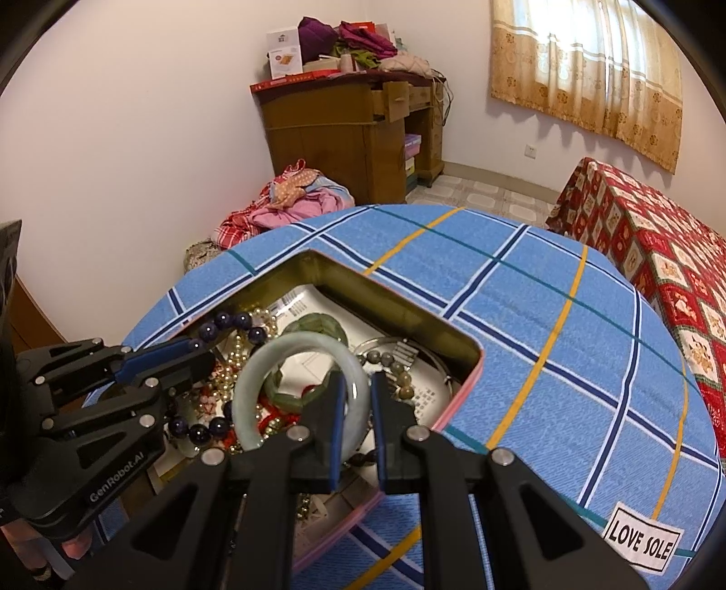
1. Can you tell how far the point at column 309, row 181 is from the camera, in centimetres? Tell me briefly.
Its depth is about 106.2 centimetres.
2. how far away is the point at column 306, row 103 from the camera in this shot
Answer in centimetres. Tell me briefly.
Roughly 90.1 centimetres.
3. Tell me the distance from the camera to the open metal tin at column 394, row 309. Answer in centimetres. Tell me briefly.
I'd say 16.8 centimetres.
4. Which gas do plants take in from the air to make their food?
Carbon dioxide
5. What's the depth of the point at column 303, row 503 in this frame, in centimetres? Tell me briefly.
Roughly 12.0 centimetres from the viewpoint.
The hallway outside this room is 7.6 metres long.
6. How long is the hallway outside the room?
7.6 metres
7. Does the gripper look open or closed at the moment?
Nearly closed
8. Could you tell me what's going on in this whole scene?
A black gripper is at work over a metal tin full of beads and bangles, which sits on a blue surface with striped lines. Behind it are a heap of clothes, a brown wooden desk piled with things and a curtained window. A red patterned cloth covers something on the right.
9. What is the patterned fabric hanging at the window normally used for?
Blocking light and giving privacy
